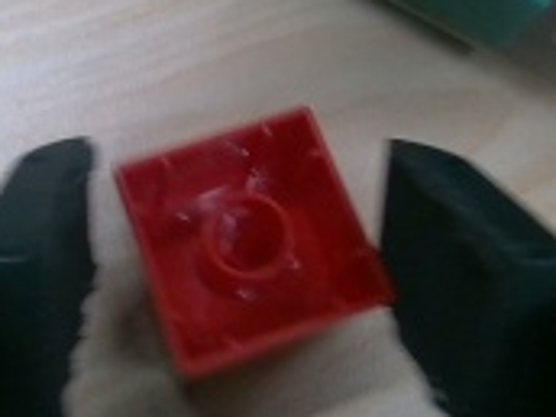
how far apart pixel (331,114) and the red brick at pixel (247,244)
Somewhere around 43 mm.
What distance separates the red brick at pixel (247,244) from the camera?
The red brick at pixel (247,244) sits about 102 mm away.
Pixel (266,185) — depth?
Looks like 105 mm.
